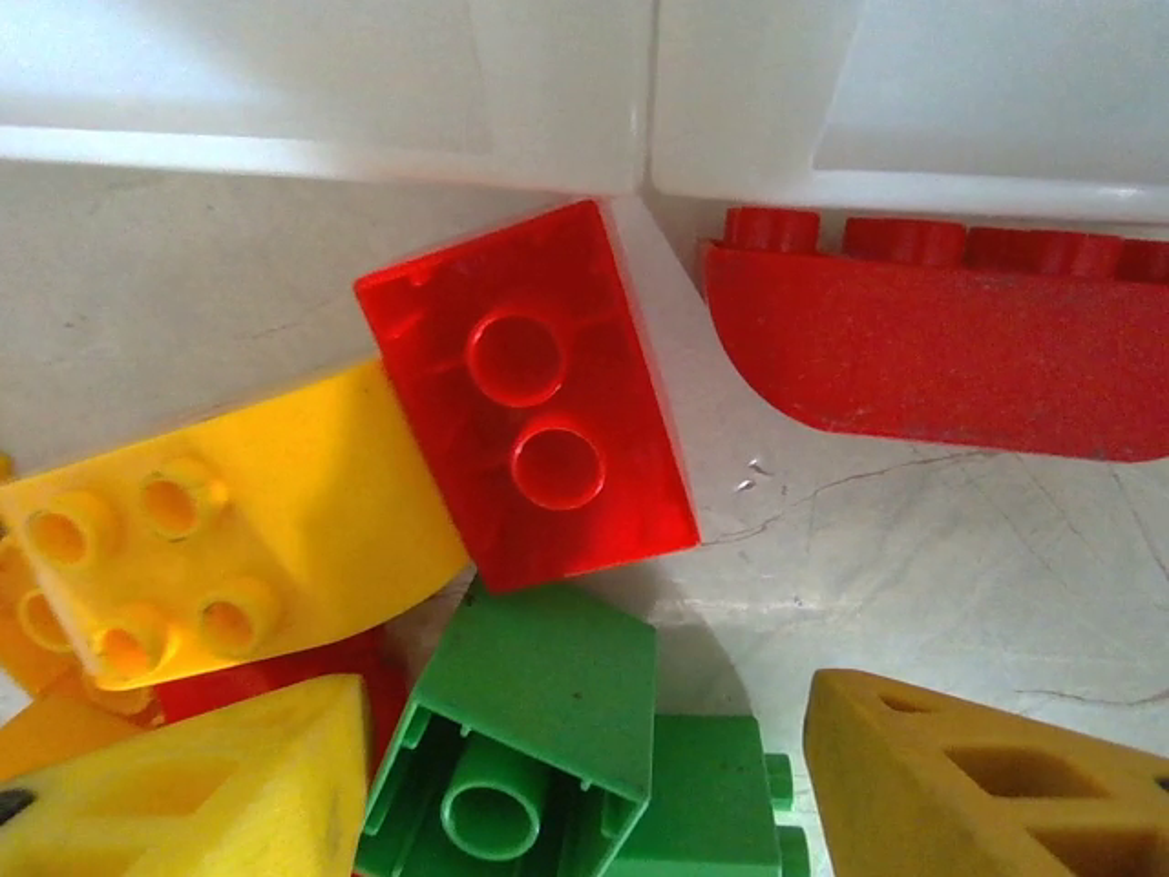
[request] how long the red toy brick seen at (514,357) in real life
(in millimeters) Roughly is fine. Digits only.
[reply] 47
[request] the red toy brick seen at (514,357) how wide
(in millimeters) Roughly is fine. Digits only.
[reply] 32
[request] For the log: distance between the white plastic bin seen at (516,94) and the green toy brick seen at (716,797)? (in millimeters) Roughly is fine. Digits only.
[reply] 103
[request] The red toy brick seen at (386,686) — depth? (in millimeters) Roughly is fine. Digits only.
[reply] 125
